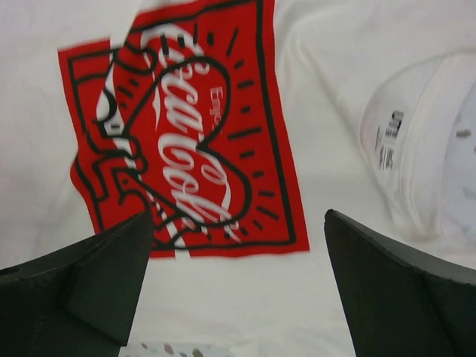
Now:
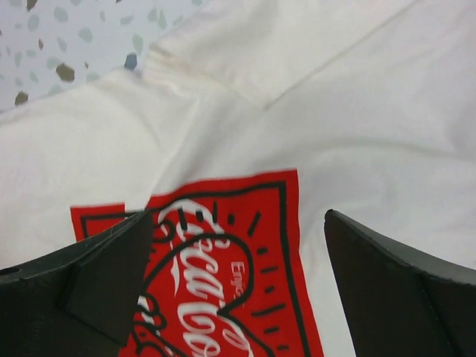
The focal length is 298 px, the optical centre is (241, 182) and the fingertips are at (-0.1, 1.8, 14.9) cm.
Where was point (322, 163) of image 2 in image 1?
out of view
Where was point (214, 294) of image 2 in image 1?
[193, 128]
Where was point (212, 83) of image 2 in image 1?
out of view
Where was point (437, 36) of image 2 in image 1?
out of view
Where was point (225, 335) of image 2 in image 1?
[204, 171]
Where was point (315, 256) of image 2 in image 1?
[290, 69]
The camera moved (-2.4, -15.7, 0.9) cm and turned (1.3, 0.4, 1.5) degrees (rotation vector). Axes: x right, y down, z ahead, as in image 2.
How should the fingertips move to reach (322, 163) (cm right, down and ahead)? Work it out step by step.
Match in image 1: out of view, so can't triangulate
Depth by eye ≈ 23.6 cm
Right of the camera = (x − centre x) × depth ÷ focal length = (322 − 241) × 23.6 ÷ 298 = 6.4 cm
Down from the camera = (y − centre y) × depth ÷ focal length = (163 − 182) × 23.6 ÷ 298 = -1.5 cm
From the fingertips = (right, down, depth) − fingertips = (6.4, -1.5, 23.6) − (-0.1, 1.8, 14.9) = (6.5, -3.3, 8.7) cm
Is that point where the fingertips would close? no
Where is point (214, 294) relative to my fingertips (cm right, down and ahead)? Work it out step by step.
Match in image 1: (193, 128)
Lens distortion: small
Without the rotation = (193, 128) rotated by (-1.3, -0.4, -1.5) degrees = (190, 136)
Disparity in y = 136 − 294 = -158 px
Pixels from centre = 136 − 182 = -46 px
Depth = (focal length × move down − pixels from centre × move ahead) ÷ disparity = (298 × (-15.7) − (-46) × 0.9) ÷ (-158) = (-4678.6 − (-41.4)) ÷ (-158) = -4637.2 ÷ (-158) = 29.3 cm
Right of the camera ≈ -2.7 cm
Down from the camera ≈ 11.2 cm
From the fingertips = (right, down, depth) − fingertips = (-2.7, 11.2, 29.3) − (-0.1, 1.8, 14.9) = (-2.6, 9.4, 14.4) cm
Is that point where the fingertips would close? no
